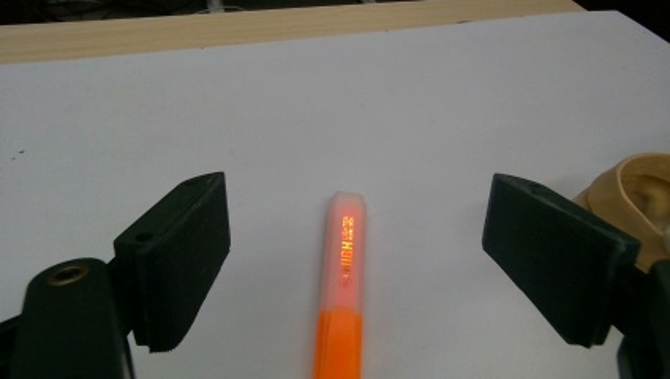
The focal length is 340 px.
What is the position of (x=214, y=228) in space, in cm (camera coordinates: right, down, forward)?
(-3.1, 1.0, 8.7)

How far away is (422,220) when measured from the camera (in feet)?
0.80

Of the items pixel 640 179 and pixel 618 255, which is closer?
pixel 618 255

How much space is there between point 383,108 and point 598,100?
0.803ft

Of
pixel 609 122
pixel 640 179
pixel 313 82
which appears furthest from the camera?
pixel 609 122

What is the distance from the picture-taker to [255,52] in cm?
33.3

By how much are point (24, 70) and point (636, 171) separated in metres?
0.45

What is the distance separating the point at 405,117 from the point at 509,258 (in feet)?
0.75

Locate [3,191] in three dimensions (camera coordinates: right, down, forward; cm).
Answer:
(-20.8, 0.1, 21.4)

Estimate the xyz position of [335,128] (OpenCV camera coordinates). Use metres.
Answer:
(0.000, -0.051, 0.286)

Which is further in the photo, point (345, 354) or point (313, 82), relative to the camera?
point (313, 82)

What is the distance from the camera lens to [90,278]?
0.06 meters

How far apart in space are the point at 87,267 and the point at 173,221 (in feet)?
0.06

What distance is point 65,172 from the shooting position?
227 mm

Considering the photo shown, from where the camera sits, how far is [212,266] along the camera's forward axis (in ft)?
0.28

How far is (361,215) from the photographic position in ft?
0.73

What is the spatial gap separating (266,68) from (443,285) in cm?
24.2

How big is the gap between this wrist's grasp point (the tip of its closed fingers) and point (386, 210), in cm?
13.7

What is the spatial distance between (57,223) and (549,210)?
0.25 metres

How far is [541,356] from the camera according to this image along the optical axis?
0.655 ft

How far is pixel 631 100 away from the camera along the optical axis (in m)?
0.37

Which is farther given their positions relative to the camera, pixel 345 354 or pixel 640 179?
pixel 640 179

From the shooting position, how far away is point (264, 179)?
0.25 meters

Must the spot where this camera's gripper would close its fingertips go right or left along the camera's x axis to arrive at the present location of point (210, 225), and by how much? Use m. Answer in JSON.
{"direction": "left", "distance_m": 0.041}

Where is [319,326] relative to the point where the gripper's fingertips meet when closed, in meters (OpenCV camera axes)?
(-0.018, 0.072, 0.073)

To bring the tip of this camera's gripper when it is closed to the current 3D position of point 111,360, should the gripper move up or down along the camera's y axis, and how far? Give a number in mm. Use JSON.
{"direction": "down", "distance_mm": 22}

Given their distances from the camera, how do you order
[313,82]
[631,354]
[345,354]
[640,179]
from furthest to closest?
[313,82] → [640,179] → [345,354] → [631,354]
